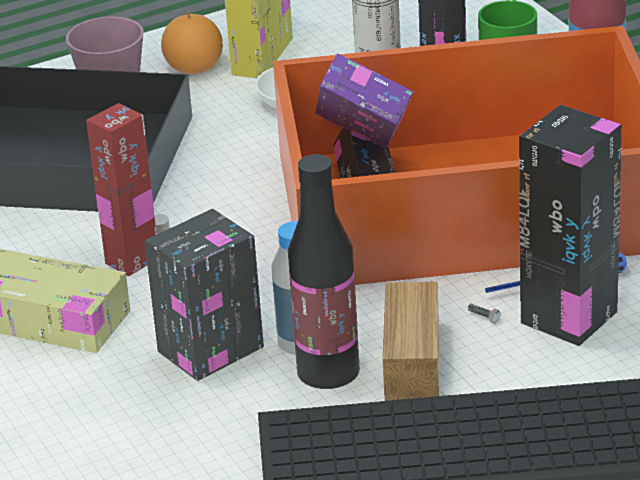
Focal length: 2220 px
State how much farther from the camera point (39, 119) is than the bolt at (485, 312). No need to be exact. Approximately 0.4 m.
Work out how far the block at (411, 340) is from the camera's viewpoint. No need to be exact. It's 2.1 m away.
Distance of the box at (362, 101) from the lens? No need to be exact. Depth: 2.2 m.
